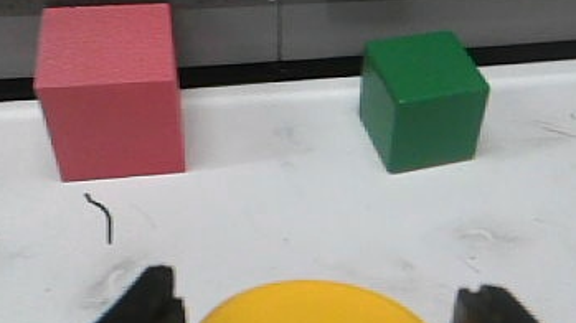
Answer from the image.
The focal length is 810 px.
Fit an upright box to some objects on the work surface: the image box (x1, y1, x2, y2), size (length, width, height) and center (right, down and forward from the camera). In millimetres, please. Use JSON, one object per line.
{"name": "green cube", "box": [360, 31, 490, 173], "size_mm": [51, 48, 49], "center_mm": [65, -28, 407]}

